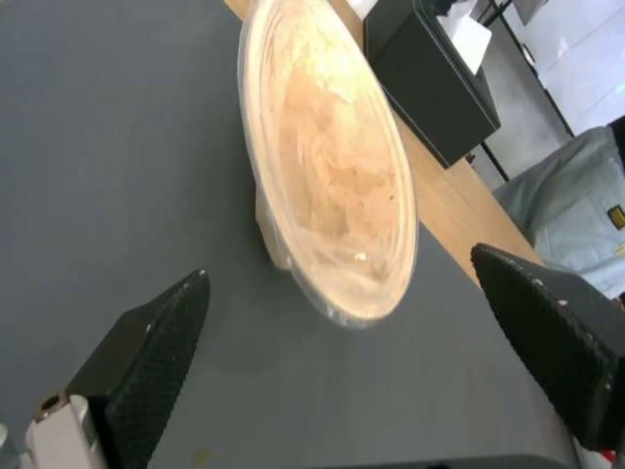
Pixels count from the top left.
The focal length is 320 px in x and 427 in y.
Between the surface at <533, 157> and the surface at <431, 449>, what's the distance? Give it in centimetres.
290
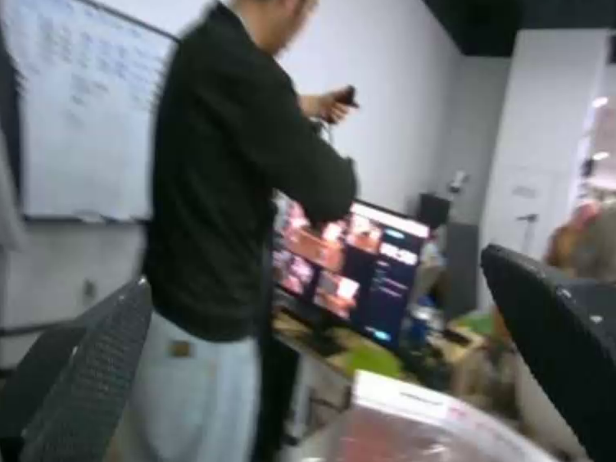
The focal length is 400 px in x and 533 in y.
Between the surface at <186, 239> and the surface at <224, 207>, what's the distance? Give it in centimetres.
10
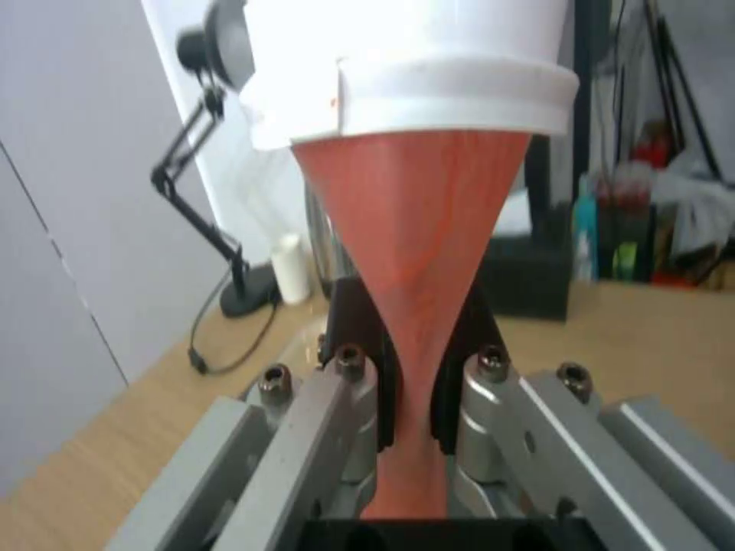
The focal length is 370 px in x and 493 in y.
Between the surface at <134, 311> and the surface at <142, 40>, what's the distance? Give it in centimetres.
57
